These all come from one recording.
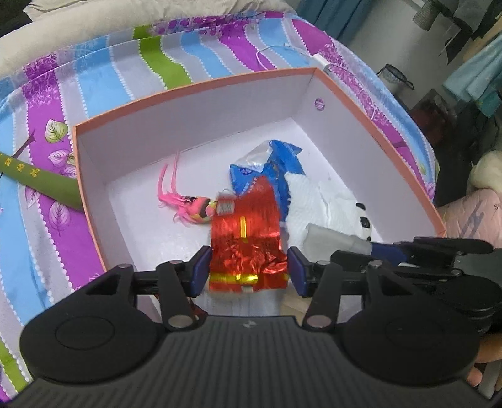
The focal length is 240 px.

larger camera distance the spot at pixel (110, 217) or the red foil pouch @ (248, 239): the spot at pixel (110, 217)
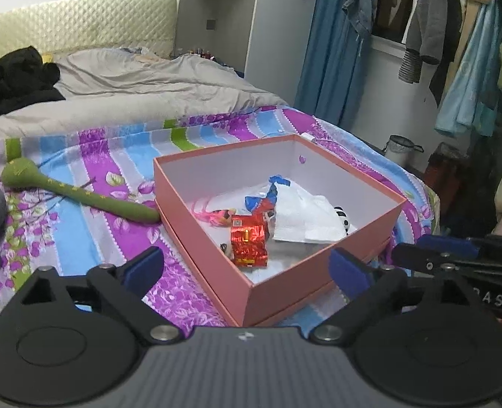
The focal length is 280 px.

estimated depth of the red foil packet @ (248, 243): 0.44 metres
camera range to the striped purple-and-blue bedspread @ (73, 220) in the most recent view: 0.46 metres
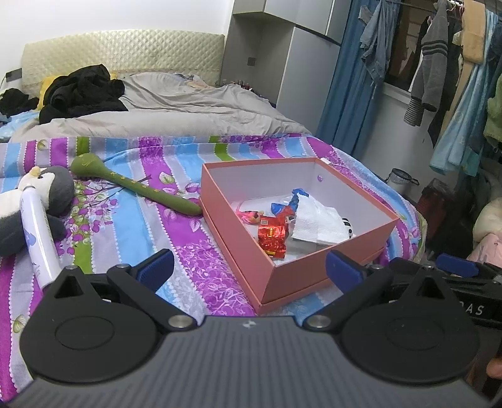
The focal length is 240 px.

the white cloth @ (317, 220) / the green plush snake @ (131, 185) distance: 0.45 metres
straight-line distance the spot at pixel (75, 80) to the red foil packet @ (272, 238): 1.17 metres
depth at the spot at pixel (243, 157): 0.82 metres
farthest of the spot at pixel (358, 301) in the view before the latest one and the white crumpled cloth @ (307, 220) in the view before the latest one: the white crumpled cloth @ (307, 220) in the view before the latest one
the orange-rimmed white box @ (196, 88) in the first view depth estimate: 0.23 metres
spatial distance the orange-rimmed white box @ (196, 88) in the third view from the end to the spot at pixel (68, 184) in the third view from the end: 0.20 metres
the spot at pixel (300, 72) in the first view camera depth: 0.30 metres
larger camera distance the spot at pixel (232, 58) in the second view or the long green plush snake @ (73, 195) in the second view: the spot at pixel (232, 58) in the second view
